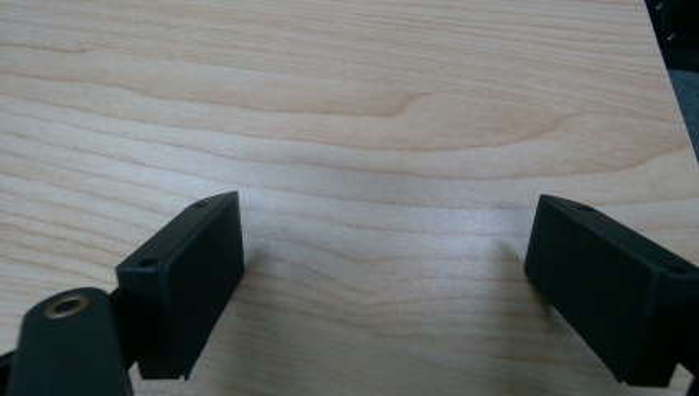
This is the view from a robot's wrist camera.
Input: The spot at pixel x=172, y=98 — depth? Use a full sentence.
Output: From the viewpoint of this photo, the spot at pixel x=172, y=98 is 5.2 inches away.
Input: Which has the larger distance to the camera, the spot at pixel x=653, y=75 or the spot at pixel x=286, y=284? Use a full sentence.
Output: Ranking the spot at pixel x=653, y=75 and the spot at pixel x=286, y=284 by depth, the farther comes out as the spot at pixel x=653, y=75.
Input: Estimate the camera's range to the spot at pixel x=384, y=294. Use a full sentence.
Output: The estimated depth of the spot at pixel x=384, y=294 from the camera is 4.0 inches.
